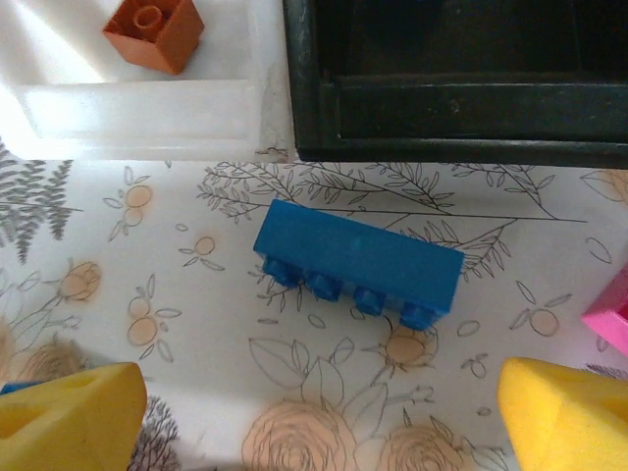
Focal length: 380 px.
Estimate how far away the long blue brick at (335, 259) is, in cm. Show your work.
Real size ≈ 6.3 cm
Opposite edges: (257, 236), (454, 295)
Size in pixels = √((454 - 257)² + (295 - 236)²) = 206 px
Depth = focal length × real size / size in pixels = 380 × 6.3 / 206 = 11.6 cm
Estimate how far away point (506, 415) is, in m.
0.091
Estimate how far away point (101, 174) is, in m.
0.182
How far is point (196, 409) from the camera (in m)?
0.142
